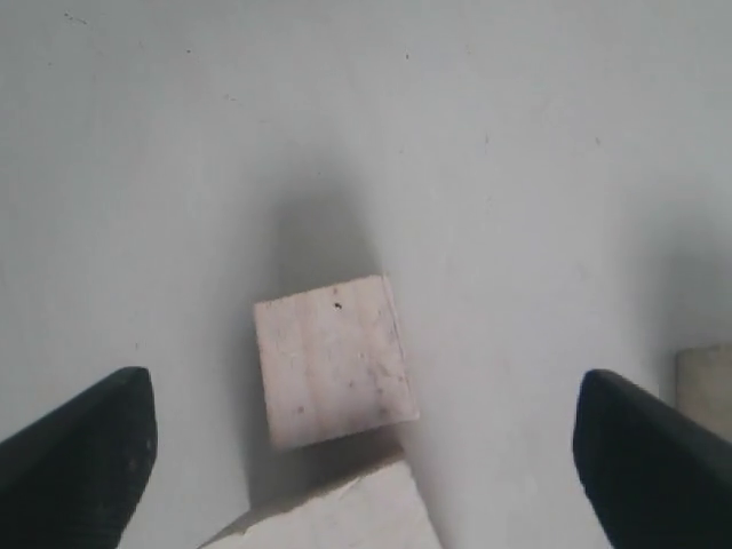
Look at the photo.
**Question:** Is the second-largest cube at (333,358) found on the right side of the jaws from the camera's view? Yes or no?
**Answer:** No.

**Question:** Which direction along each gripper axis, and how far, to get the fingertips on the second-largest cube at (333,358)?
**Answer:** Left: 0.011 m, then down: 0.050 m, then forward: 0.100 m.

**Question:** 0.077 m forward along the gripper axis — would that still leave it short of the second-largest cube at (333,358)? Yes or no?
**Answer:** Yes.

